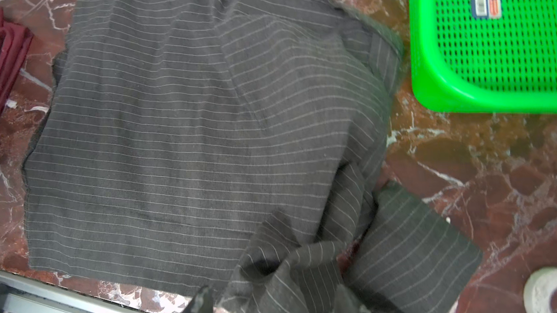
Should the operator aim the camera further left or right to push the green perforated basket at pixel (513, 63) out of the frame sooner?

left

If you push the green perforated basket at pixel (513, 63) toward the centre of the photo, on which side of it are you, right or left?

right

